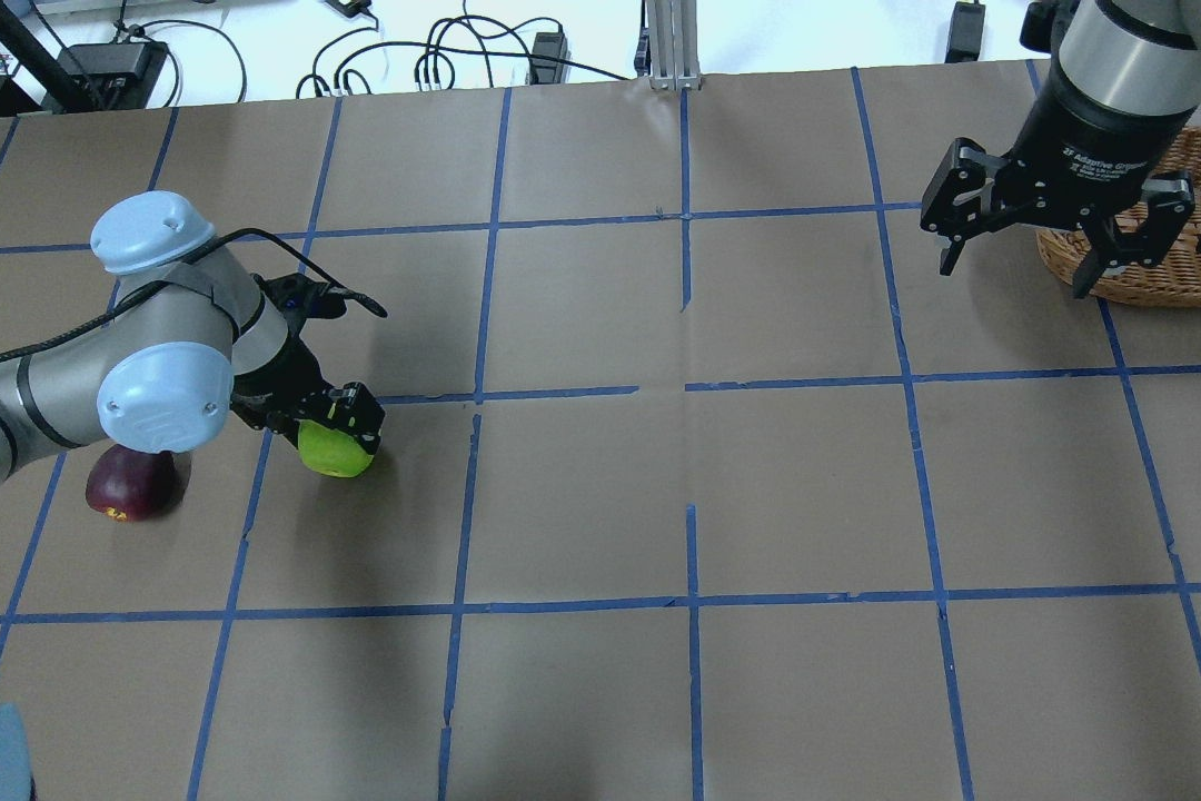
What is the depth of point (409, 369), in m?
0.91
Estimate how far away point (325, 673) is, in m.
0.78
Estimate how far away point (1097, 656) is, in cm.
74.4
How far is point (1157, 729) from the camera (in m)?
0.72
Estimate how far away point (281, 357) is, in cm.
68.2
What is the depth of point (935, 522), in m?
0.81
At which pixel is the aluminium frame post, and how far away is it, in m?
(673, 25), 0.971 m
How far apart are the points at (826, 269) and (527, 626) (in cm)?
53.4
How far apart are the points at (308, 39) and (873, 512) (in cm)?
116.2
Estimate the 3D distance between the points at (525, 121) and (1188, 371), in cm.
87.0
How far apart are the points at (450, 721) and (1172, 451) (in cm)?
79.3
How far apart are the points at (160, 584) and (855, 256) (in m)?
0.86
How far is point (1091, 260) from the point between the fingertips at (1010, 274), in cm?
5.2
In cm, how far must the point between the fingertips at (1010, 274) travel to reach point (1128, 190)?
12.7
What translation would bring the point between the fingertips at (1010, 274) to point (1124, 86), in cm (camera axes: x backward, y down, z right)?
18.1, -6.1, -2.4
